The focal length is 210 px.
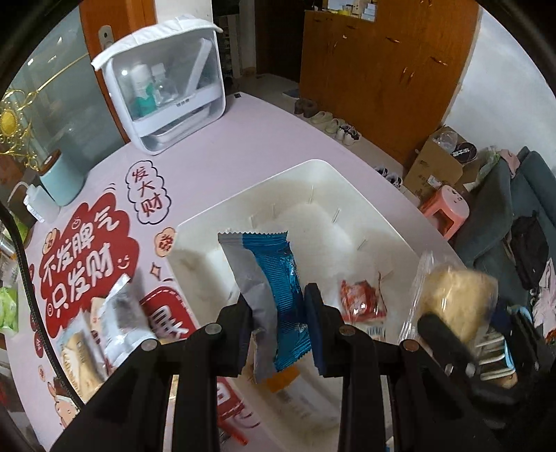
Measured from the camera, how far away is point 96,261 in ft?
0.979

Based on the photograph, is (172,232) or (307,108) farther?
(307,108)

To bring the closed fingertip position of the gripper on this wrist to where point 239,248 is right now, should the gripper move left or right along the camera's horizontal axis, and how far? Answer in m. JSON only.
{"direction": "left", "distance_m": 0.019}

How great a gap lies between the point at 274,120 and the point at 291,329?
1.719 feet

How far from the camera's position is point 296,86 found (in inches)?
87.39

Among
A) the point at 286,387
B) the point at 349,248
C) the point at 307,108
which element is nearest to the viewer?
the point at 286,387

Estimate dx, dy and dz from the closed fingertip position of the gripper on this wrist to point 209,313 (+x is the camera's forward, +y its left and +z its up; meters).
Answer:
(0.116, 0.084, -0.062)

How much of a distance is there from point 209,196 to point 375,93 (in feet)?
5.396

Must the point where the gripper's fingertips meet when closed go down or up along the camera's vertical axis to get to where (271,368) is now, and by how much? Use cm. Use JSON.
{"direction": "down", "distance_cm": 3.5}

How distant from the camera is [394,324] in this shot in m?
0.254

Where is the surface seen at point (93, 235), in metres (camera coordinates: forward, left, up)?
(0.326, 0.383, 0.002)

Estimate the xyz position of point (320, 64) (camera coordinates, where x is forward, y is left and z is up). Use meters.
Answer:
(1.437, -0.396, 1.535)

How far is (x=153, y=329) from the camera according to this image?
25.2cm

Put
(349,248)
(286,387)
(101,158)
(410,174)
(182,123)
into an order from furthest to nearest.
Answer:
(410,174) > (101,158) > (182,123) > (349,248) > (286,387)

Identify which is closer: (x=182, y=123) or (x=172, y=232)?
(x=172, y=232)

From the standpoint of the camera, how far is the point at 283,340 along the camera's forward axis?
100mm

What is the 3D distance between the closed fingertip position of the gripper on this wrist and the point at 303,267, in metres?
0.177

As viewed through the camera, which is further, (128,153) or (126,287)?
(128,153)

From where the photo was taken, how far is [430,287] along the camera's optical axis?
113 millimetres

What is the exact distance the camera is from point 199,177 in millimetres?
394

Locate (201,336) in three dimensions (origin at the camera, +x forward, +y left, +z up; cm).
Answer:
(7.1, 2.8, -3.8)

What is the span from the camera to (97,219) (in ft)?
1.129

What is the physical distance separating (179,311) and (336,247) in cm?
25.1

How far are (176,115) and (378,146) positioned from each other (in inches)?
67.55

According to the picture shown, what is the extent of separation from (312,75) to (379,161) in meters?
1.039

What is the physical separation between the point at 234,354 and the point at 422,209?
152.9cm

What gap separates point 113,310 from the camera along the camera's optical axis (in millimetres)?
204
